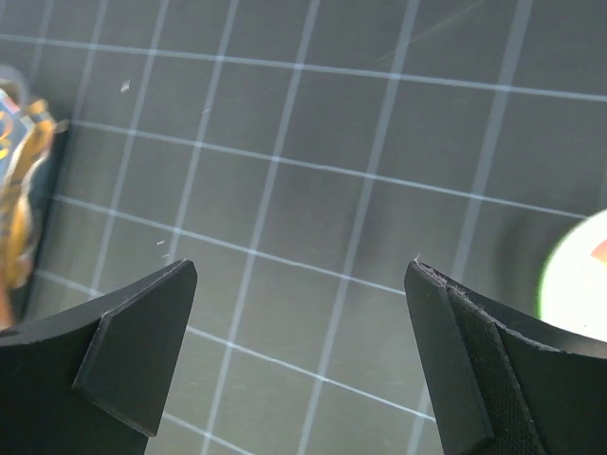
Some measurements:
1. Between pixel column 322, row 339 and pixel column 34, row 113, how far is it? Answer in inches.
18.2 inches
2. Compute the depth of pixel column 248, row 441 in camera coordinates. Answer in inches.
16.0 inches
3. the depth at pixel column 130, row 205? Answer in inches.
18.7 inches
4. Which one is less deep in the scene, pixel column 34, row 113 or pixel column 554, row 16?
Pixel column 554, row 16
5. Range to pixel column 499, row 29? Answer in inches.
14.1 inches
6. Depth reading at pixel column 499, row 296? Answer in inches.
13.4 inches
